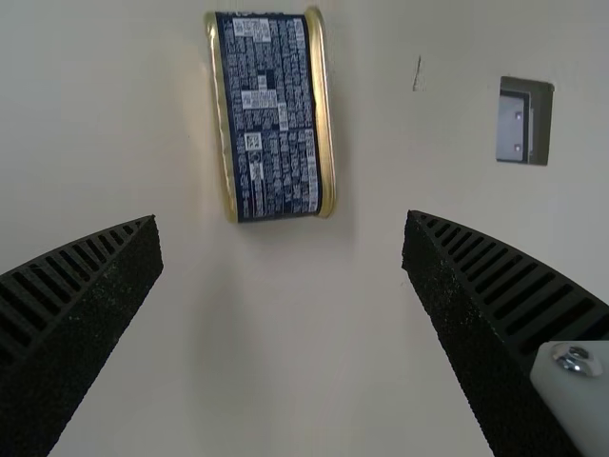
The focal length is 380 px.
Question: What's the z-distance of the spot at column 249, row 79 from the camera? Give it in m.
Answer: About 0.161 meters.

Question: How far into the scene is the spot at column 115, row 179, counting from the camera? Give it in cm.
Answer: I'd estimate 20.1 centimeters.

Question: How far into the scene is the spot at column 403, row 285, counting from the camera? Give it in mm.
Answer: Estimated at 257 millimeters.

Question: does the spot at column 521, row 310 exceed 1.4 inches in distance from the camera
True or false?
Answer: True

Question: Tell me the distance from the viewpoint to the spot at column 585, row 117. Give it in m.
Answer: Looks like 0.297 meters.

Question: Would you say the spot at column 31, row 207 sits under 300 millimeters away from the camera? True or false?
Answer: True

